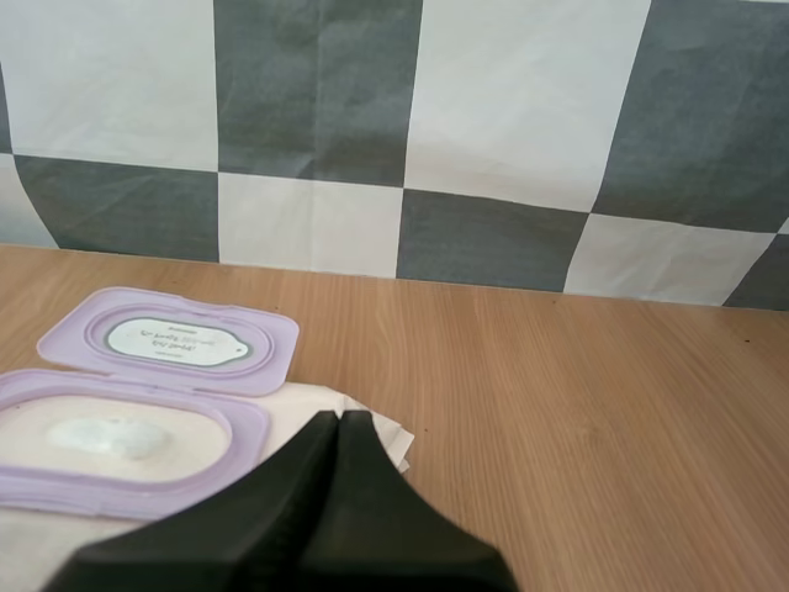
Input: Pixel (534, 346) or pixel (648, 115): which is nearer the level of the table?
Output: pixel (534, 346)
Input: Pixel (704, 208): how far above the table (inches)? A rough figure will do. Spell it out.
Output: four inches
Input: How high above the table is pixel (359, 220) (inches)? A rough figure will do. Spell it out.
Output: two inches
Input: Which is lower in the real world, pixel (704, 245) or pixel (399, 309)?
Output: pixel (399, 309)
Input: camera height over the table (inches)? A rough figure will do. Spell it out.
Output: nine inches
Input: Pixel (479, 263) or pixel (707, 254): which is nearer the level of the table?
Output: pixel (479, 263)
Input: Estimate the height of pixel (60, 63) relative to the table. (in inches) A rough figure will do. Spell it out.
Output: six inches
